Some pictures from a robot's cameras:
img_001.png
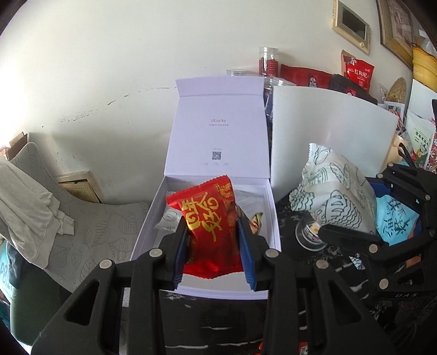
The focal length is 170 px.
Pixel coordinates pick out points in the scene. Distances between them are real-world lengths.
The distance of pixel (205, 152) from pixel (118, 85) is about 40 cm.
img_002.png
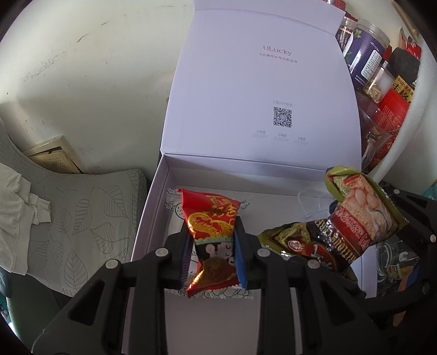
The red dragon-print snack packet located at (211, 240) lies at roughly 9 cm from the camera.
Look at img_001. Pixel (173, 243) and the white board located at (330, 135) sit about 36 cm from each other.
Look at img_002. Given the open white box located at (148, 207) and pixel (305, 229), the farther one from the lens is the open white box located at (148, 207).
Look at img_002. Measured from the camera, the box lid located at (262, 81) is 15 cm away.
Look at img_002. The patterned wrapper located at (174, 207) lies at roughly 14 cm from the camera.
